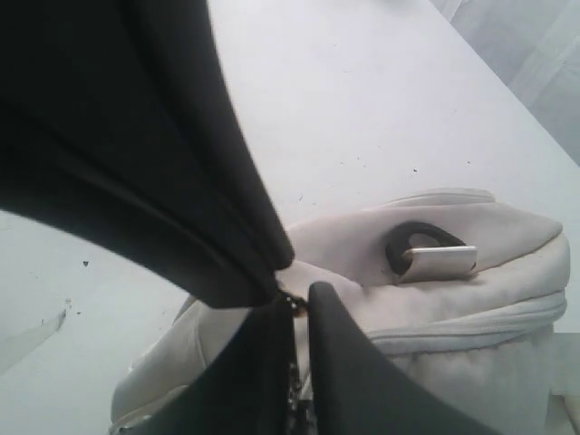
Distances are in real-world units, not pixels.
How far does the point at (366, 405) sit from the point at (67, 412)? Reply in plain English.
The segment joining the point at (67, 412) and the point at (366, 405) has a length of 293 millimetres.
How far off is the point at (41, 421) from the point at (105, 348)? Reply in plain English.
In the real scene, the point at (105, 348) and the point at (41, 421) are separated by 56 millimetres, point to point.
How far is the point at (105, 348) from where the picture was taken? Reply in plain English.
Looking through the camera, the point at (105, 348) is about 320 millimetres away.
